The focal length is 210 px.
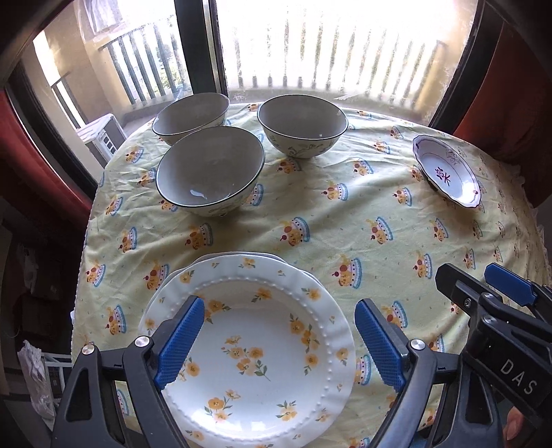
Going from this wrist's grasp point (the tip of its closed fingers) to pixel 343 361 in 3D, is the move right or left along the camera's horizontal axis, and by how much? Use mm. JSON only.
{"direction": "right", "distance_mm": 58}

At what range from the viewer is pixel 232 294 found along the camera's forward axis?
196 millimetres

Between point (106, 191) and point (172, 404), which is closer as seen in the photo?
point (172, 404)

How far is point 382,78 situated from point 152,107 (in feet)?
7.154

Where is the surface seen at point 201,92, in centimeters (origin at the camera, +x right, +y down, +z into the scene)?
(-20.9, -40.7, 44.9)

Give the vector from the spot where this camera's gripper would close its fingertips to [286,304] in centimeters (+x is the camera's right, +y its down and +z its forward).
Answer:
(0.8, 2.4, 6.0)

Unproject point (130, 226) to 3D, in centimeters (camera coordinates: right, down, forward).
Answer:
(-21.8, -2.1, 25.8)

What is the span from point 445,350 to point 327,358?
189 mm

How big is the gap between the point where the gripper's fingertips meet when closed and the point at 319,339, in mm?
79

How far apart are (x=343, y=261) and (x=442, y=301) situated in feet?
0.537

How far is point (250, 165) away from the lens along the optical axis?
9.36 inches

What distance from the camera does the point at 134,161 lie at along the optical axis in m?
0.311

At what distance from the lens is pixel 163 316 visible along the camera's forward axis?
0.573ft

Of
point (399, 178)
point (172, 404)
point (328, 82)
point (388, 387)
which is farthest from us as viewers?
point (328, 82)

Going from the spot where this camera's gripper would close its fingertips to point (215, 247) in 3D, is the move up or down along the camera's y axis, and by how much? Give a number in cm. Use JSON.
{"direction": "up", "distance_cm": 2.6}

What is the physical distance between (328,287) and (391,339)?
0.156 metres

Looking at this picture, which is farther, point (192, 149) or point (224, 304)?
point (192, 149)

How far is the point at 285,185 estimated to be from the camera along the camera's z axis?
11.32 inches

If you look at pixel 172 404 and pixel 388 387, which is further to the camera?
pixel 388 387

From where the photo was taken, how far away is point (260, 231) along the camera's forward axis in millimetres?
255

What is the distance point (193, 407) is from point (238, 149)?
297mm

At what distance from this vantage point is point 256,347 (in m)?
0.188

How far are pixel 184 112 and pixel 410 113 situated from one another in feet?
2.313

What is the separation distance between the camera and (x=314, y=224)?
25.7 cm

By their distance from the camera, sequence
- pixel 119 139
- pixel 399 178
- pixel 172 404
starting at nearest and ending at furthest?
pixel 172 404
pixel 399 178
pixel 119 139

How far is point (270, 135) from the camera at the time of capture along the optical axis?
0.252 m

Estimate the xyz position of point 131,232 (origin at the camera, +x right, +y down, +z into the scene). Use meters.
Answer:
(-0.213, -0.013, 0.255)
